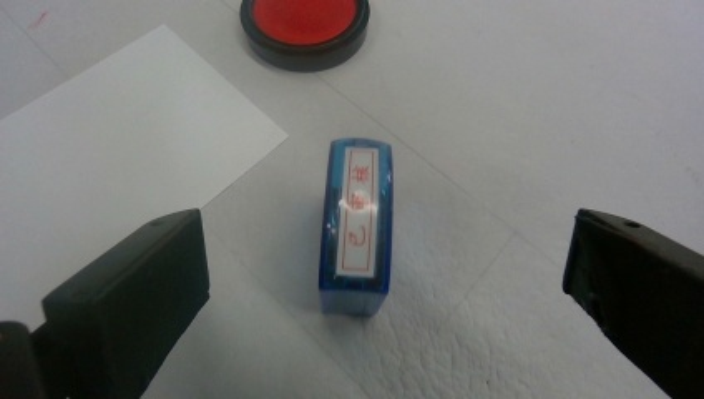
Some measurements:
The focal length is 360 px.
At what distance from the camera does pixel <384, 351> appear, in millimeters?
139

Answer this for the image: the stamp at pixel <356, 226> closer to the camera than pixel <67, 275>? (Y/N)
Y

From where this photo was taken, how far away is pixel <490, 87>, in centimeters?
19.1

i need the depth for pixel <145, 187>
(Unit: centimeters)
16.4

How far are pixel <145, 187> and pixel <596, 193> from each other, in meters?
0.209

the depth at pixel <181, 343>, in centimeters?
13.9

